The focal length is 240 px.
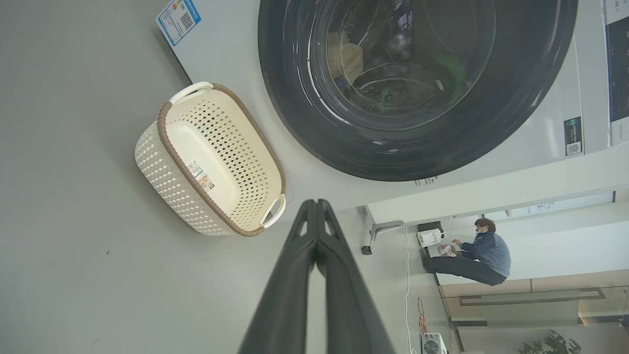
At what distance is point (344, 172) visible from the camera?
0.487 metres

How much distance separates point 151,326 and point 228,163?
34.8 cm

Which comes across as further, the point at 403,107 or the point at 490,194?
the point at 490,194

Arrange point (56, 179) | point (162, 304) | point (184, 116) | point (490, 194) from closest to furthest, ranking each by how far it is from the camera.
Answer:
point (56, 179) < point (162, 304) < point (184, 116) < point (490, 194)

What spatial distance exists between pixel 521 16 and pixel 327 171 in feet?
1.332

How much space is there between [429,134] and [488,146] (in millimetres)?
93

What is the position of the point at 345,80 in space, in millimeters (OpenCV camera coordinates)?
(63, -181, 473)

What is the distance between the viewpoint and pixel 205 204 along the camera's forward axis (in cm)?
38.3

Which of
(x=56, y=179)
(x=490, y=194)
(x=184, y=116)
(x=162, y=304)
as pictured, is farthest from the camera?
(x=490, y=194)

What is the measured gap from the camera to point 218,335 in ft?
1.533

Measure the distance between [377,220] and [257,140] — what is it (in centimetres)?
102.6

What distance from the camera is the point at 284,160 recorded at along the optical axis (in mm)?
567

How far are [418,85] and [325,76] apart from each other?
0.174m

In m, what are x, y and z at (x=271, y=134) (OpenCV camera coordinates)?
(-0.099, -0.084, 0.547)

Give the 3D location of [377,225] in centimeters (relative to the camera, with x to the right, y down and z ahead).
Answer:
(36.5, 31.2, 137.4)

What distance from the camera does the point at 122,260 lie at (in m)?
0.366

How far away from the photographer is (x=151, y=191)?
17.00 inches

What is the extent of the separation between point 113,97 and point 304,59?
1.163 ft

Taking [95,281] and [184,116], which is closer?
[95,281]

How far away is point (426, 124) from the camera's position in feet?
1.431

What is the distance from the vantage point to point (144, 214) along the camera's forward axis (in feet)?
1.354

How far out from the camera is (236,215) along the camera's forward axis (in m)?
0.543

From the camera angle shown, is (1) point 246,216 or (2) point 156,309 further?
(1) point 246,216
